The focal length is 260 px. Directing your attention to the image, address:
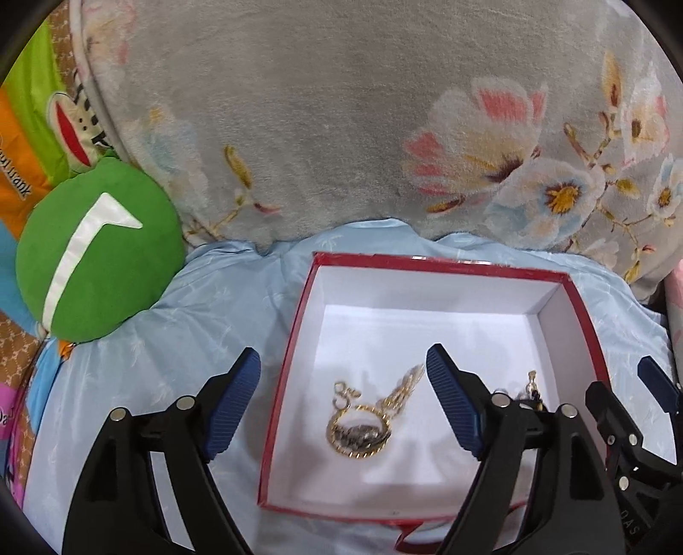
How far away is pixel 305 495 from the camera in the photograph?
0.183 m

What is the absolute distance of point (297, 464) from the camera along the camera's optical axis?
0.677 ft

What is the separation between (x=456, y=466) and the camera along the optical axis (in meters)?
0.194

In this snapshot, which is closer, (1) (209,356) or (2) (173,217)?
(1) (209,356)

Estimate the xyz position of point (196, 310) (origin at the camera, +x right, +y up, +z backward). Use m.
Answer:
(-0.207, -0.047, -0.331)

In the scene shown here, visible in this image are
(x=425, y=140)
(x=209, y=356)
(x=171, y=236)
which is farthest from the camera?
(x=171, y=236)

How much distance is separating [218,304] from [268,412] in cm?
16.2

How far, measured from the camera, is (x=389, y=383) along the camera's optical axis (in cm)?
26.6

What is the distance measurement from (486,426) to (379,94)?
289 mm

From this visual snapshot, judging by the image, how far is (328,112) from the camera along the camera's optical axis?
0.822 feet

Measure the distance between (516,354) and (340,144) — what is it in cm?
34.3

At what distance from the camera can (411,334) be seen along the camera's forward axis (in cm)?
30.7

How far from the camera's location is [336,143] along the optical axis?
283 millimetres

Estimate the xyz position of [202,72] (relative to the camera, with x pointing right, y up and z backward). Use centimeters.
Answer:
(-16.1, 23.7, -20.3)

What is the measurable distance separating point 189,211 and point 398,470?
0.485m

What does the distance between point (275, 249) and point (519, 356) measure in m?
0.402

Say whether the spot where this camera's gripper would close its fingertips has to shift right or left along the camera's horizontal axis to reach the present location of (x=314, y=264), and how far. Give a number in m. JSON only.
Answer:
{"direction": "left", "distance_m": 0.028}

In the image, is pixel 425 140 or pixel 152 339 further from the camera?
pixel 152 339

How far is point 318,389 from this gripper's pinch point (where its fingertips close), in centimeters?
16.0

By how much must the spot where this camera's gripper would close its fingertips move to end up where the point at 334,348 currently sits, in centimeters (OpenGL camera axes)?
(-0.8, -4.8, -16.9)

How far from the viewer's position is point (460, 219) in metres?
0.362

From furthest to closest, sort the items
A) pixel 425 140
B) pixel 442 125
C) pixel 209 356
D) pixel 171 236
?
1. pixel 171 236
2. pixel 209 356
3. pixel 425 140
4. pixel 442 125

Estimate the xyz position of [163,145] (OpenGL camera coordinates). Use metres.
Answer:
(-0.264, 0.195, -0.288)

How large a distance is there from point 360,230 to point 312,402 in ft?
0.782

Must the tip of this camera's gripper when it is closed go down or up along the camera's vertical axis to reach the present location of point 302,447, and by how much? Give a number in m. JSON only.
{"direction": "down", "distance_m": 0.133}

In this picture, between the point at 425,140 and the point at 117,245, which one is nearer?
the point at 425,140

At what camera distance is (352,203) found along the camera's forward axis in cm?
36.3
